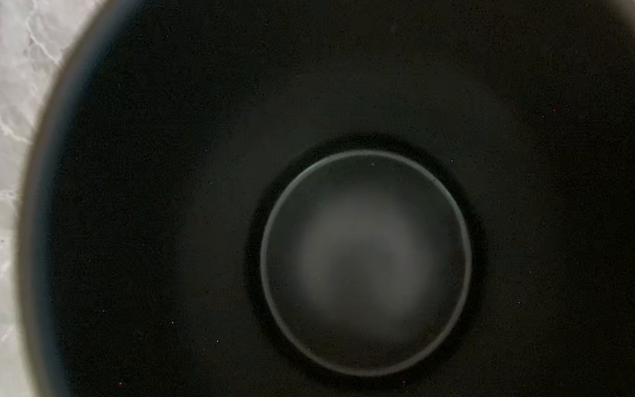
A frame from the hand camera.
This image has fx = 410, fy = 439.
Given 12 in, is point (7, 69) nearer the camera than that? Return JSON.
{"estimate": true}
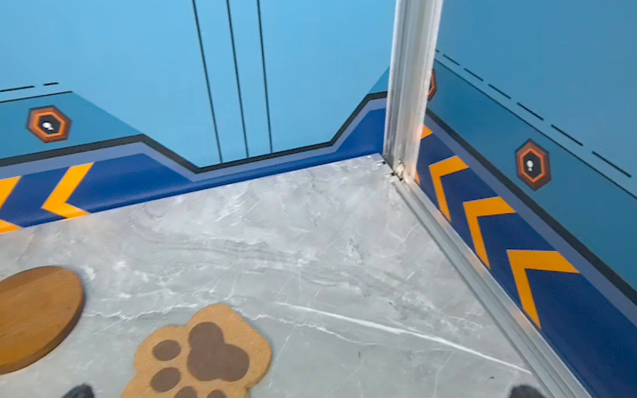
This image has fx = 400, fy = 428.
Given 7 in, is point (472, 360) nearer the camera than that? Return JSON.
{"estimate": false}
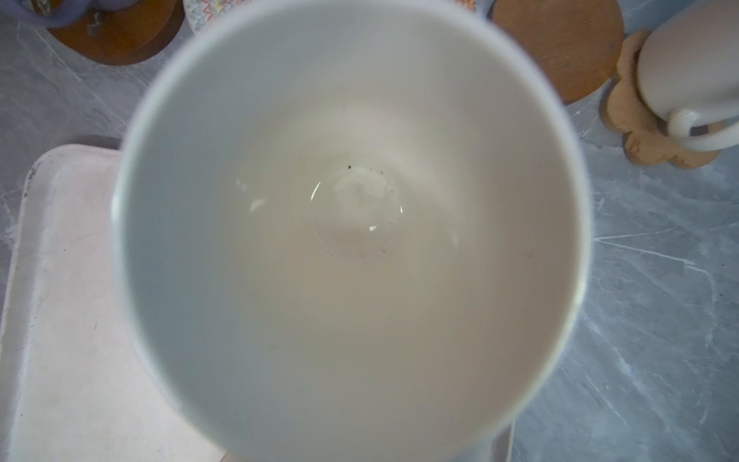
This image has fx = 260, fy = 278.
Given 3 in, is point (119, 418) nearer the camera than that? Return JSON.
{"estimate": false}
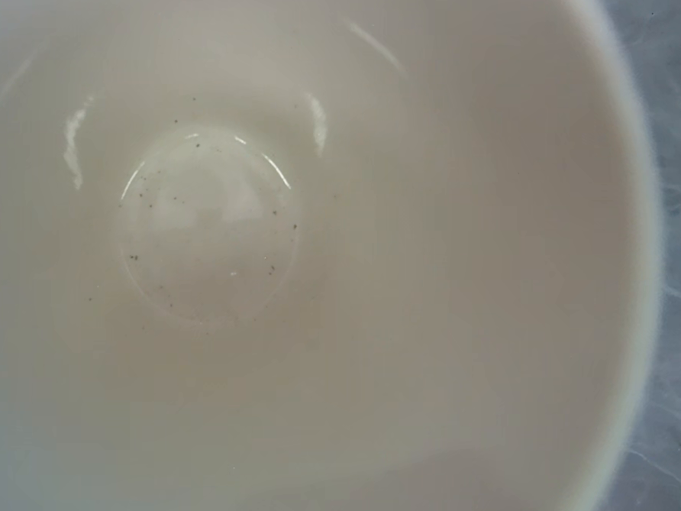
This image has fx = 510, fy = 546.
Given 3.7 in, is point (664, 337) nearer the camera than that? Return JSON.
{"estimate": false}
